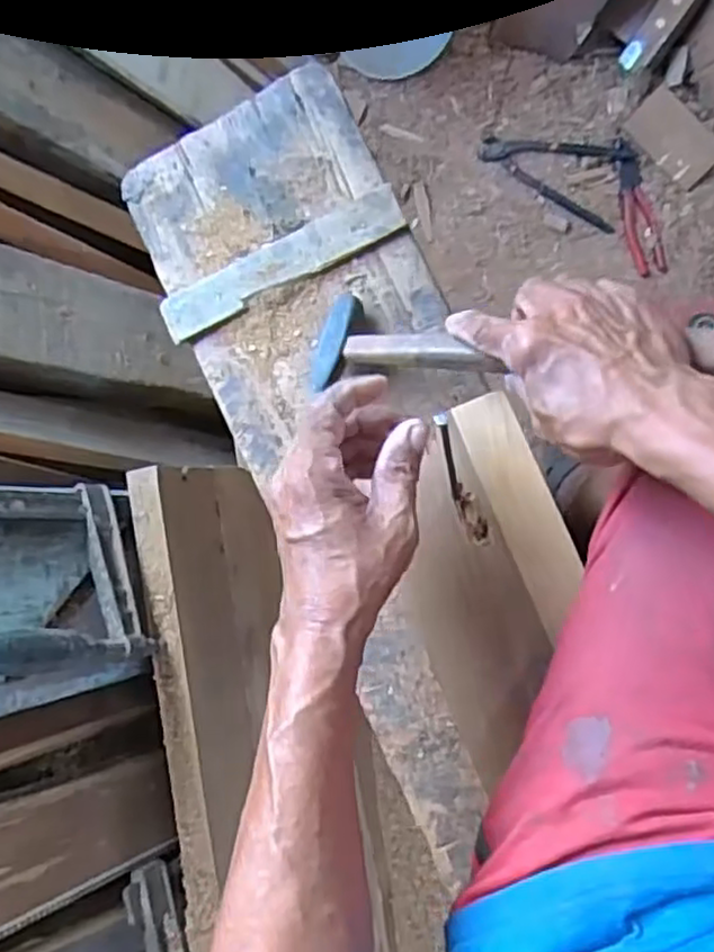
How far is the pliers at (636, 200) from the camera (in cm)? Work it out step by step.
Opposite edges: (626, 140), (650, 277)
Real size across the line of sight ≈ 20.1 cm
Size in pixels = √((650 - 626)² + (277 - 140)²) = 139 px
Focal length ≈ 780 px
Distance = focal length × real size / size in pixels = 780 × 20.1 / 139 = 112.8 cm
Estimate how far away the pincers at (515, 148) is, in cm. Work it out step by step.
Opposite edges: (480, 143), (609, 155)
Real size across the line of sight ≈ 18.6 cm
Size in pixels = √((609 - 480)² + (155 - 143)²) = 130 px
Distance = focal length × real size / size in pixels = 780 × 18.6 / 130 = 111.6 cm
